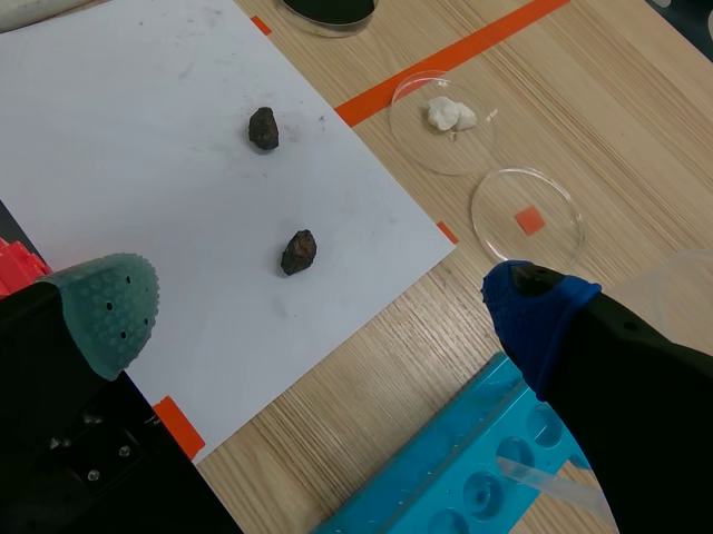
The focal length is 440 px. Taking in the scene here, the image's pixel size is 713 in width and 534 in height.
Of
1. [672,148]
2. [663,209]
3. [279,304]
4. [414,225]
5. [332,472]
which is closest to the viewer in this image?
[332,472]

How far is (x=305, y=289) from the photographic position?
0.899 feet

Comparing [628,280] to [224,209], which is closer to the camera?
[224,209]

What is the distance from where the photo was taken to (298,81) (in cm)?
32.6

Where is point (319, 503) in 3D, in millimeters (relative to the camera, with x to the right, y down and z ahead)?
(-24, 129, 233)

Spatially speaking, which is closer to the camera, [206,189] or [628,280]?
[206,189]

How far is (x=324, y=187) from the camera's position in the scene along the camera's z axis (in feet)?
0.988

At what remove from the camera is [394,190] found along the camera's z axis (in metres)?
0.311

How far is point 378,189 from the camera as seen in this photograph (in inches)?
12.14

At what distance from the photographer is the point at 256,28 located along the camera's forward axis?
0.334 m

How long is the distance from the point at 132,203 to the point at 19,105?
100 mm

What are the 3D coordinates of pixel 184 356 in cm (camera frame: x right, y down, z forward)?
(-10.2, 5.2, 24.7)

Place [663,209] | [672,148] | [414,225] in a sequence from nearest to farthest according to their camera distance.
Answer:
[414,225]
[663,209]
[672,148]

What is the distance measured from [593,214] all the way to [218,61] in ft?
1.004

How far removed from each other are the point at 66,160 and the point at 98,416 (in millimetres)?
161

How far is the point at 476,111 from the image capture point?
1.144ft

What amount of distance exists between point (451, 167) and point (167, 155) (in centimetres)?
19.9

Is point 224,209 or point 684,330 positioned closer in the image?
point 224,209

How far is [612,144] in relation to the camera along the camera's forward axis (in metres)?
0.365

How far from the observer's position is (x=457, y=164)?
0.328 m

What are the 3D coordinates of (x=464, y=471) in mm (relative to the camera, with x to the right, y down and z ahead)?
(51, 106, 221)

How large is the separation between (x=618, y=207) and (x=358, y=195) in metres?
0.210

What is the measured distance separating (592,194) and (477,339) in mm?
162
